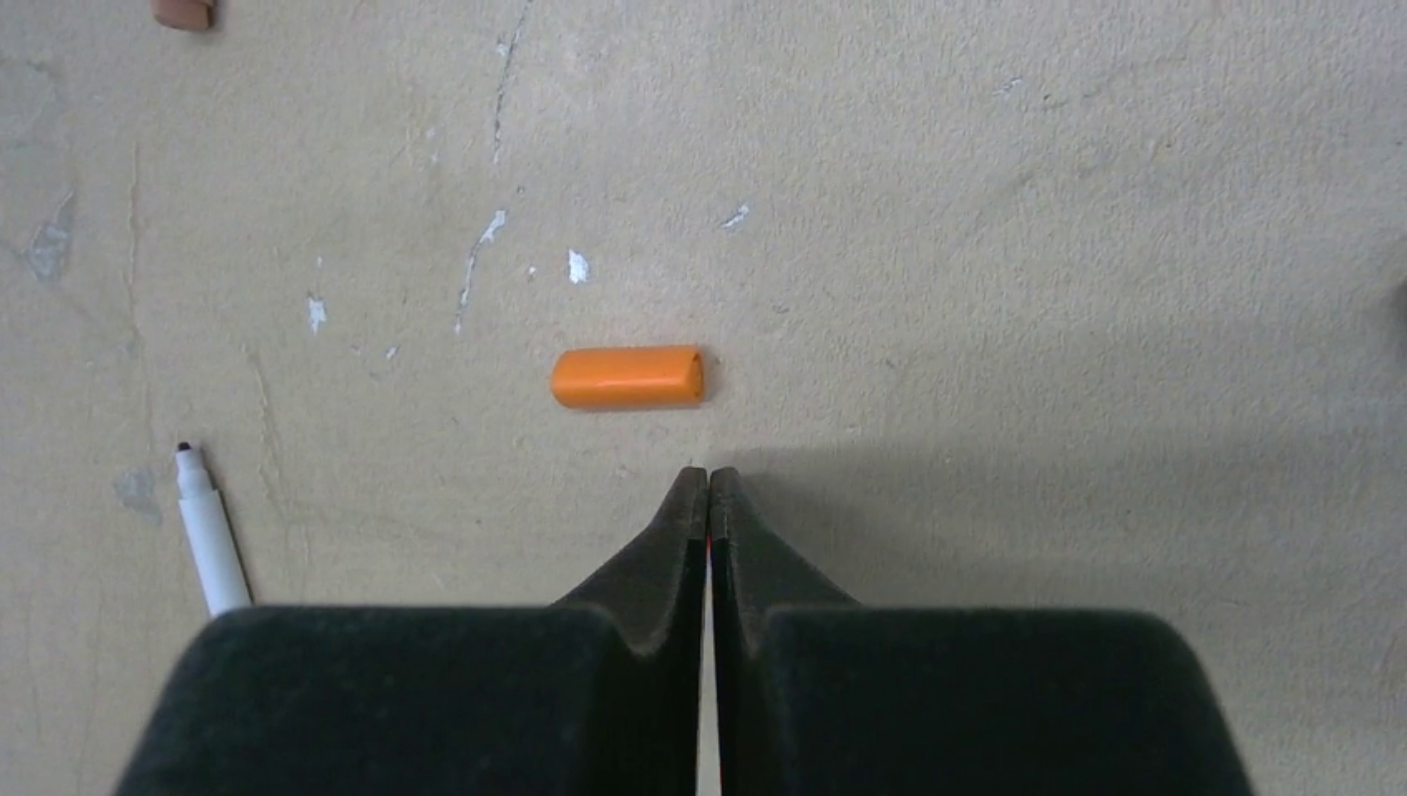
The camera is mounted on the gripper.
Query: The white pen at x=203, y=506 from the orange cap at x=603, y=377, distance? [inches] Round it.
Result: 5
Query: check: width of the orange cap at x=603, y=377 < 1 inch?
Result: yes
